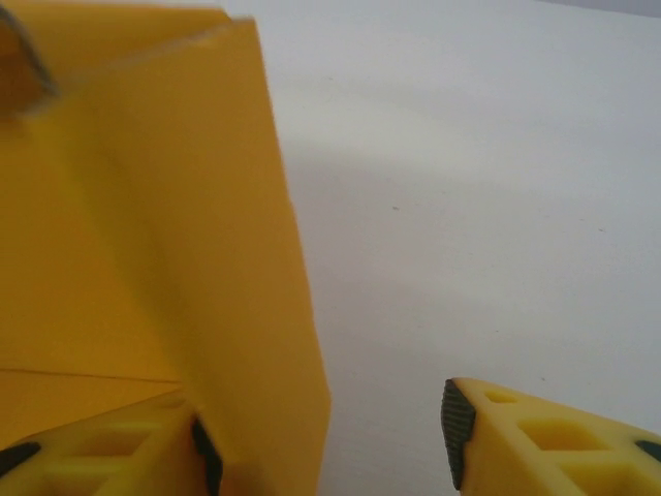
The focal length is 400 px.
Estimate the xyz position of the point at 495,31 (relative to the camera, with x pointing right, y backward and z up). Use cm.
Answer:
(11.9, -29.2, 15.7)

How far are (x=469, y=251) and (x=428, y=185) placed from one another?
0.04 m

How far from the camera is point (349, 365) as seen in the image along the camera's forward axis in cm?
15.4

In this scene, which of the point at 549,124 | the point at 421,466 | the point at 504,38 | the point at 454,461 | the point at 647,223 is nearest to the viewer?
the point at 454,461

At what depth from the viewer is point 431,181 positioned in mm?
208

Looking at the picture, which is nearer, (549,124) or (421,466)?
(421,466)

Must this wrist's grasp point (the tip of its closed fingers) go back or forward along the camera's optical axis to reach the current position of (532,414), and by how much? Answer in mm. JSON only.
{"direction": "back", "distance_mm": 21}

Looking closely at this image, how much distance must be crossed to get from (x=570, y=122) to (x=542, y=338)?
144 millimetres

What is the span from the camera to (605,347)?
158 millimetres

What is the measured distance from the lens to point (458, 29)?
0.962 feet

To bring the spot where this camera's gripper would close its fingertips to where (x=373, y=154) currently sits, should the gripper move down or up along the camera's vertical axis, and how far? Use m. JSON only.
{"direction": "up", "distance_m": 0.086}

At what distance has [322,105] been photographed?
0.792 feet

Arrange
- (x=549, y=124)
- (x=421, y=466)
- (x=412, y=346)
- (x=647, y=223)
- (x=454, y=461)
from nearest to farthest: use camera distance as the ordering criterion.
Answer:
(x=454, y=461) < (x=421, y=466) < (x=412, y=346) < (x=647, y=223) < (x=549, y=124)

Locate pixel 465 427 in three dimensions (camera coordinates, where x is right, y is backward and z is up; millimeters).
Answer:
(28, -84, -38)

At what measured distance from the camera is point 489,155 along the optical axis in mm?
219

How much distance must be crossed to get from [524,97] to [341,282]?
0.17 m

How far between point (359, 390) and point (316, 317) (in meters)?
0.03

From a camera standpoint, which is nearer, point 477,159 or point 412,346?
point 412,346

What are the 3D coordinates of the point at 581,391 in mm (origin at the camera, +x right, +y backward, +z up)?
(93, -149, -54)

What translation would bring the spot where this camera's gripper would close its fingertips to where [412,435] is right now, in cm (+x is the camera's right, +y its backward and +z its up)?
(2.7, -4.6, -3.0)

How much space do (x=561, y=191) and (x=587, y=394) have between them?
103 mm

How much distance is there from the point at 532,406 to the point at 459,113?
201mm

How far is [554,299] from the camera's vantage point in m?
0.17

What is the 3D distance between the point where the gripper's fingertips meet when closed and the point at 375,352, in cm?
6.5

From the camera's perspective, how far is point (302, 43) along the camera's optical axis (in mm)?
280

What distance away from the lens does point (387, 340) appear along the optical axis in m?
0.16

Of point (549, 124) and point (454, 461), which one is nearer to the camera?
point (454, 461)
